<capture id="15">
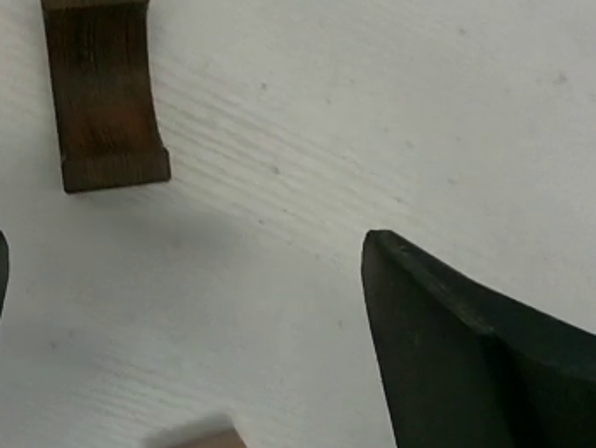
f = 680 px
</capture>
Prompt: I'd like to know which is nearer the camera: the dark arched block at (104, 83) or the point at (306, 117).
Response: The dark arched block at (104, 83).

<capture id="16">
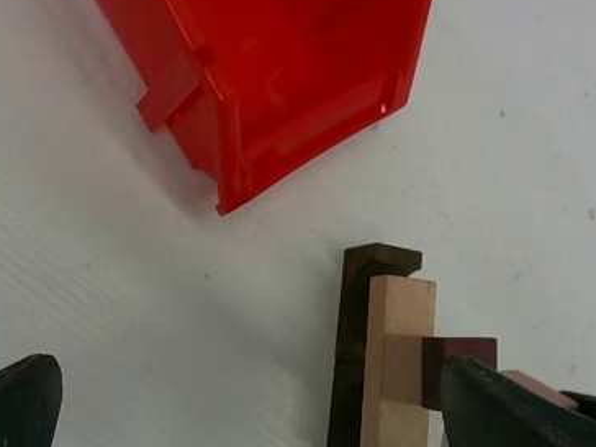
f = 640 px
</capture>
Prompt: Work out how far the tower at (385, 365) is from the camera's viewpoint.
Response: 30 cm.

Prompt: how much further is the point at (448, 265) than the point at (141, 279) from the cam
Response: 9 cm.

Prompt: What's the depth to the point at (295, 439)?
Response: 32 cm.

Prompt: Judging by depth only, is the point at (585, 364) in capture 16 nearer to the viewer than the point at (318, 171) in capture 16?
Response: No.

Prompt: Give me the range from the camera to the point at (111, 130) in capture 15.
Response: 19 cm.

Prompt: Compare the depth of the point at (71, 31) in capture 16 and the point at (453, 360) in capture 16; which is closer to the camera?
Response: The point at (453, 360) in capture 16.

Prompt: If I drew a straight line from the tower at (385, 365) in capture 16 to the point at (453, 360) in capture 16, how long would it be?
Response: 16 cm.

